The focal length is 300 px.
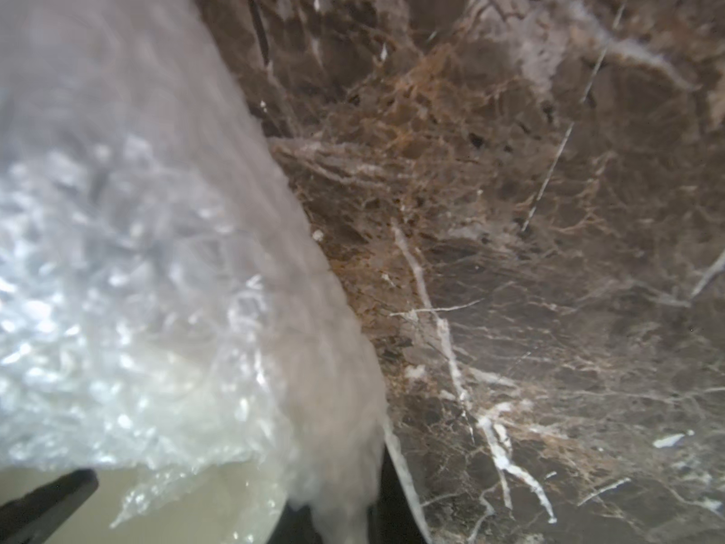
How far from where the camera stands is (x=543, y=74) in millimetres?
89

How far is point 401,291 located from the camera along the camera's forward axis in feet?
0.385

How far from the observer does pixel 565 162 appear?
9.8 cm

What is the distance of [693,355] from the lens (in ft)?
0.403

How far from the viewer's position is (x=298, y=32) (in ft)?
0.284

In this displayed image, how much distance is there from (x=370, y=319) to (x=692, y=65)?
0.117m

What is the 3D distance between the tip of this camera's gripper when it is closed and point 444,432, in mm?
68

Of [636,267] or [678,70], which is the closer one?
[678,70]

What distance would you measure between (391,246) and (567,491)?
0.149m

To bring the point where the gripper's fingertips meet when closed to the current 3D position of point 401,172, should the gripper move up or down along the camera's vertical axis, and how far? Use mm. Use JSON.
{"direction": "up", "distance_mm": 81}

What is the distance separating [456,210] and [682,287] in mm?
83

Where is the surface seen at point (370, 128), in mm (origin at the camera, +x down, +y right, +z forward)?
(-42, 2, 96)

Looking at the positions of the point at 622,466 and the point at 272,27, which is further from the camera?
the point at 622,466

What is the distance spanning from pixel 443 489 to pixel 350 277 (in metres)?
0.122

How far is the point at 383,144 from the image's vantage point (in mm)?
97

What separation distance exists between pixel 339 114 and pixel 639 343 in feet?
0.445

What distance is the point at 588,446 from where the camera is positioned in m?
0.144

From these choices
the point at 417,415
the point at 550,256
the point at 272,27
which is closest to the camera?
the point at 272,27

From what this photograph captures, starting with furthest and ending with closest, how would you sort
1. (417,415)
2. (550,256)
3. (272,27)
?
(417,415) → (550,256) → (272,27)

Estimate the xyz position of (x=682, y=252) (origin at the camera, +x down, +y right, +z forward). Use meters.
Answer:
(-0.006, 0.106, 0.107)

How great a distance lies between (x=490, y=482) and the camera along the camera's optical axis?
0.157 meters

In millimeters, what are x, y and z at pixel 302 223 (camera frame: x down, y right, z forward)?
(-16, -21, 106)

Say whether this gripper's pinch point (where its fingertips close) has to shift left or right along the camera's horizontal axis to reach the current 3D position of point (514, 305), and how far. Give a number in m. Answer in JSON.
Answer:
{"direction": "right", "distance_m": 0.061}

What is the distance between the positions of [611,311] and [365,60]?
11.8cm

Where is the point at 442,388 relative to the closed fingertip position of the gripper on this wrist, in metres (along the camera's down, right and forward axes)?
(-0.003, 0.039, 0.039)

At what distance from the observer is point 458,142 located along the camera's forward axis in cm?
9.7

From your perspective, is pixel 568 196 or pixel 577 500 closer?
pixel 568 196
